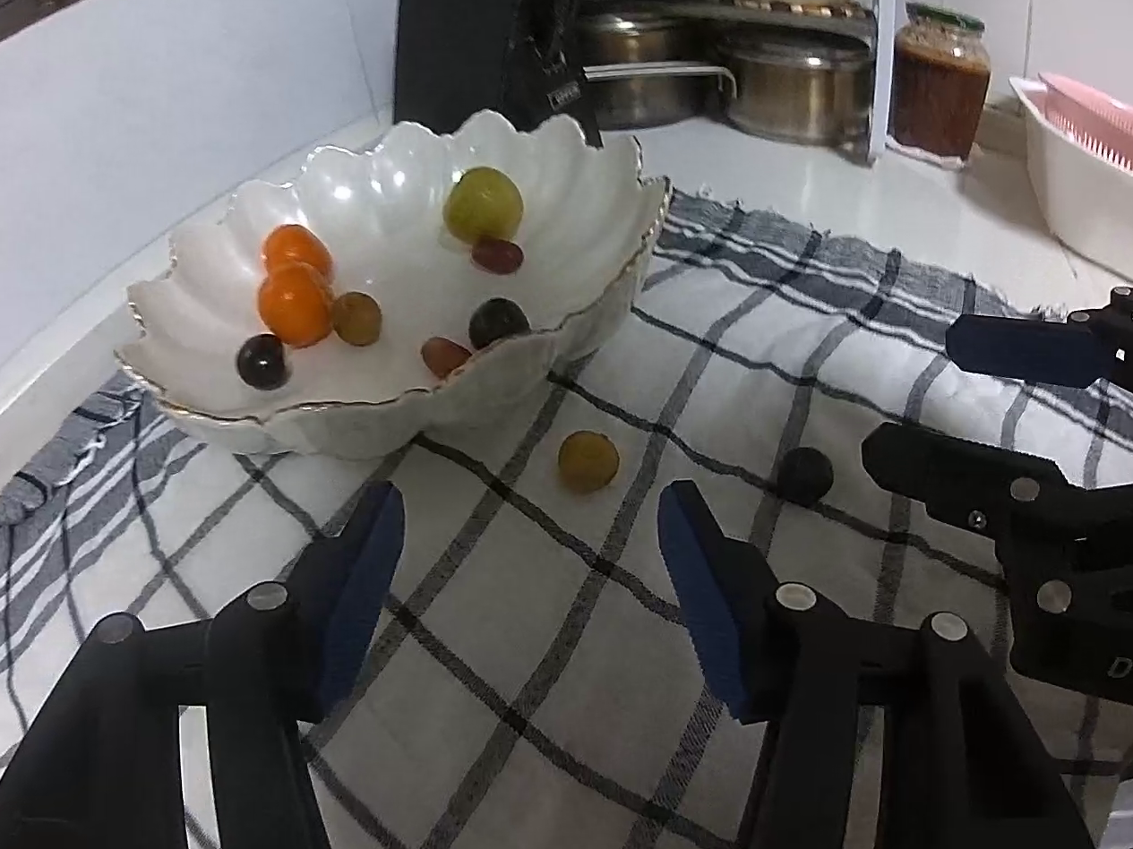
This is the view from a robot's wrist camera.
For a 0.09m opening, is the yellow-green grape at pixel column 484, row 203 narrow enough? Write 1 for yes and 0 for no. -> 1
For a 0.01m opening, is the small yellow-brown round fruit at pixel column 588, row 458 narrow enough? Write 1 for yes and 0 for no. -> 0
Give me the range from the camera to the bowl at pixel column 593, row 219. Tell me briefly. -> Close to 0.296m.
